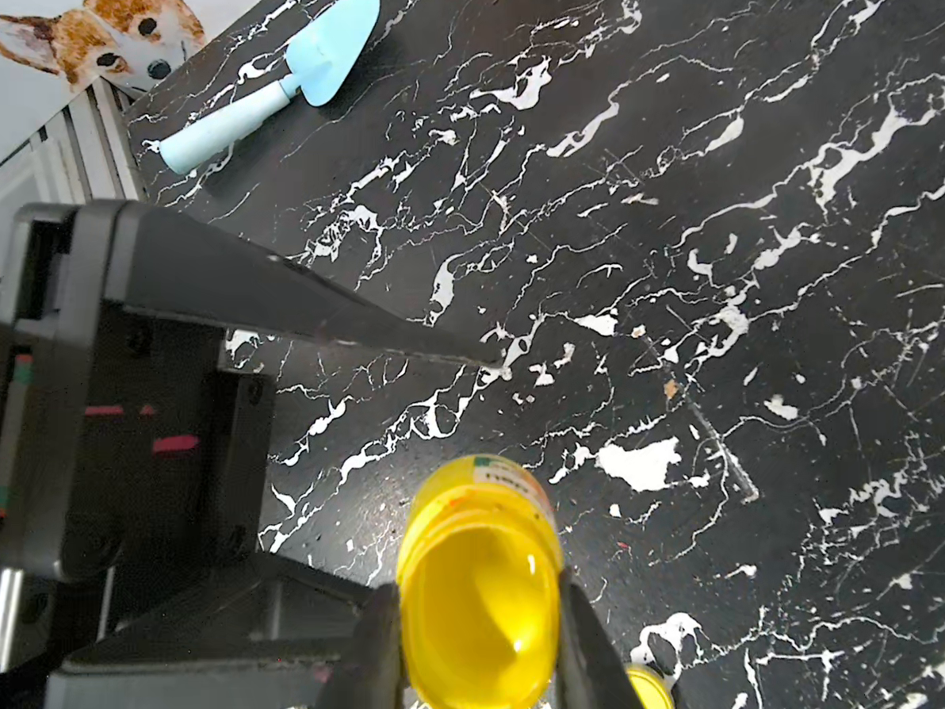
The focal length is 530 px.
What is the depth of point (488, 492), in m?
0.096
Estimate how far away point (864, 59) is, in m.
0.293
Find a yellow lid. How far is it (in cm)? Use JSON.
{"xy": [656, 687], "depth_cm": 24.2}
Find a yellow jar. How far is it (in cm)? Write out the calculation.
Location: (481, 554)
Opposite edges: (400, 587), (558, 597)
Size in pixels = sqrt((558 - 400)^2 + (597 - 587)^2) = 158 px
Physical size: about 2.6 cm
Distance = focal length * physical size / size in pixels = 530 * 2.6 / 158 = 8.7 cm
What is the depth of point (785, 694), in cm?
23.5
